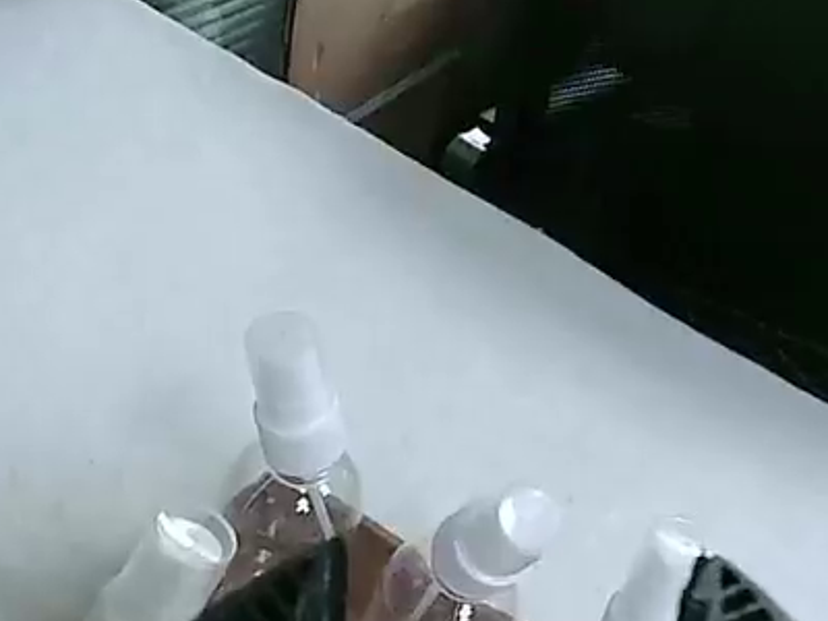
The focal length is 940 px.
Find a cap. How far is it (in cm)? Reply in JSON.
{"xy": [299, 415], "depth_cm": 24.1}
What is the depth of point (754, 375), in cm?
47.0
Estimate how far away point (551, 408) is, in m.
0.430
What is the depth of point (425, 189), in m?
0.514
